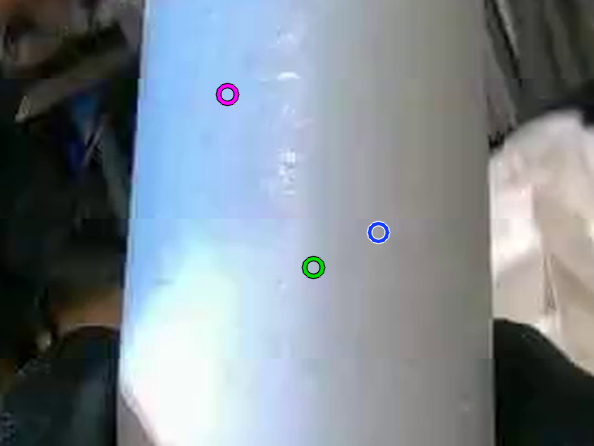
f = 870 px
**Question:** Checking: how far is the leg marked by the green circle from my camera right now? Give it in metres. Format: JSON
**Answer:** {"answer_m": 0.080}

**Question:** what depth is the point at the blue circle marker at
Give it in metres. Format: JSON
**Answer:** {"answer_m": 0.081}

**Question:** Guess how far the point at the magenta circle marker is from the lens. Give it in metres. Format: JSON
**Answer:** {"answer_m": 0.087}

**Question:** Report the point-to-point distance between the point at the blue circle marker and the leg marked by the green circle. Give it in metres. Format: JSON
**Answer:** {"answer_m": 0.007}

